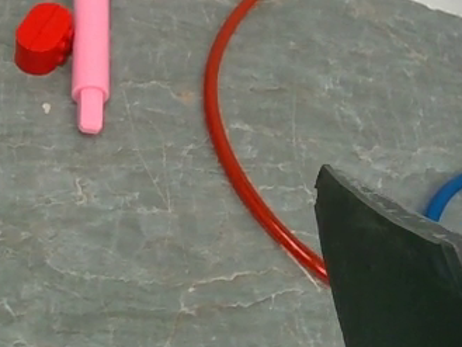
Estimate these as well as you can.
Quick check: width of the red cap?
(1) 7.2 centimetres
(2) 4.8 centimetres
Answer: 2
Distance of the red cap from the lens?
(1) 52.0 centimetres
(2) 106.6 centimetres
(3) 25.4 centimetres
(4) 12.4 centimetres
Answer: 1
